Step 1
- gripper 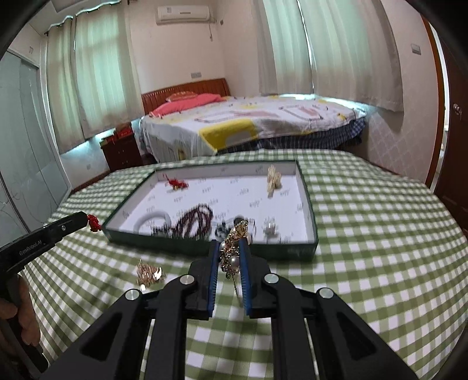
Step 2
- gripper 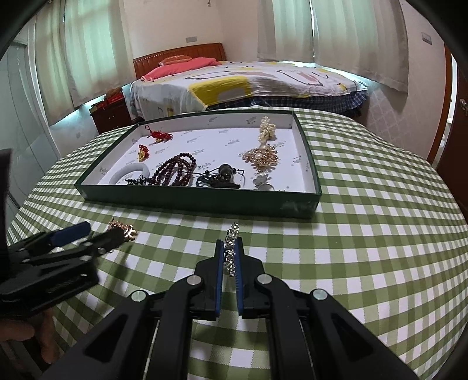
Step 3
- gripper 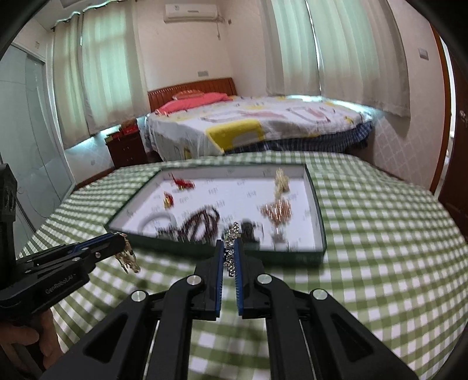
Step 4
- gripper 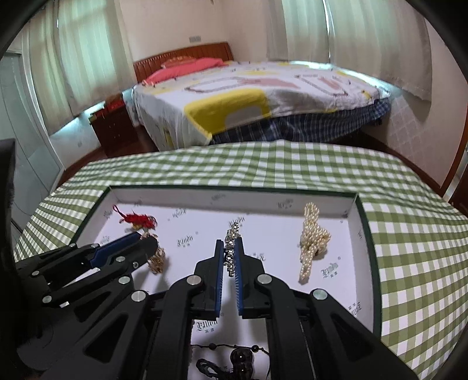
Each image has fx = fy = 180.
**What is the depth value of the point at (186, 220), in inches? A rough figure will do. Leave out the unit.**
8

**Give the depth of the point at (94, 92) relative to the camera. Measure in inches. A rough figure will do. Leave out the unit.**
56

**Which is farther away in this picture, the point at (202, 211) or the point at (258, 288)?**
point at (202, 211)

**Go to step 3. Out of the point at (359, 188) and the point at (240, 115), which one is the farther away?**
point at (240, 115)

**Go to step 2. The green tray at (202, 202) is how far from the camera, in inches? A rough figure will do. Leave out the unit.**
7

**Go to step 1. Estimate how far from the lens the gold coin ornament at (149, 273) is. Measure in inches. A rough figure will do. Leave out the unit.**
8

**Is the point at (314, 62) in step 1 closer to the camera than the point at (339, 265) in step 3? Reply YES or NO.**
NO.

